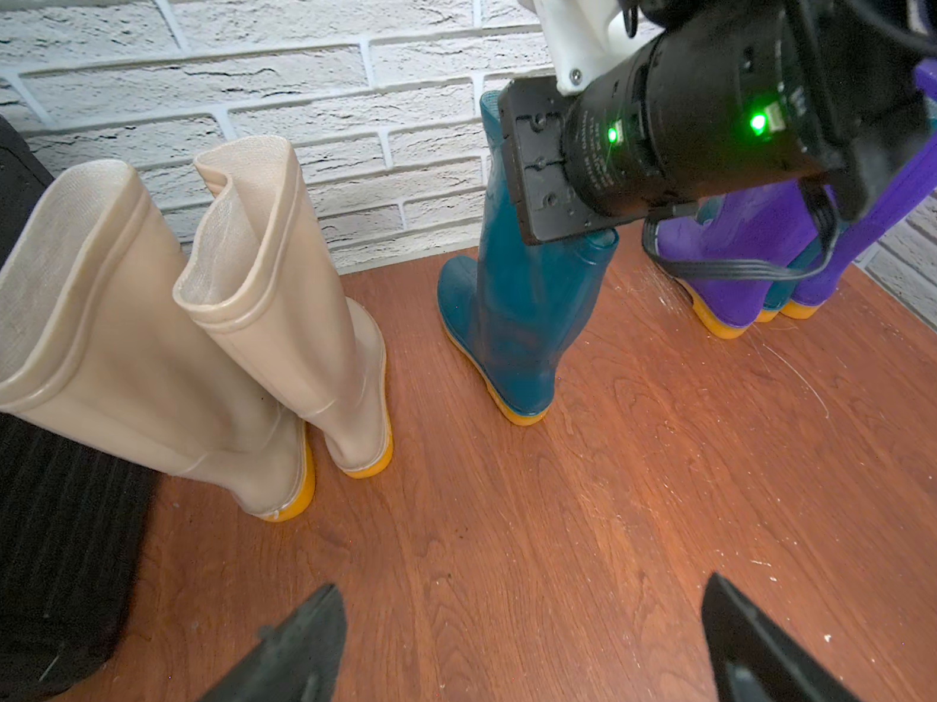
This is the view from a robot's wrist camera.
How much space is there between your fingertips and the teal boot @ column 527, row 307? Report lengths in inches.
9.5
